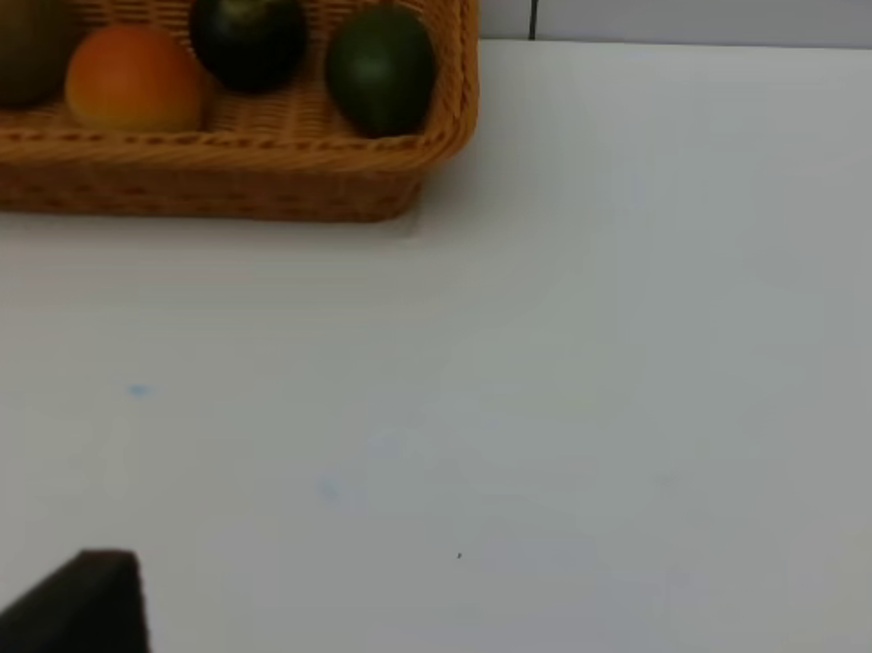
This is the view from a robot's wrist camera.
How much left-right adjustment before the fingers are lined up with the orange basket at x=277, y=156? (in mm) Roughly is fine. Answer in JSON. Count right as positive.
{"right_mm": -94}

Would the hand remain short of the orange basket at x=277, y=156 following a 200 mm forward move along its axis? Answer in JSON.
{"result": true}

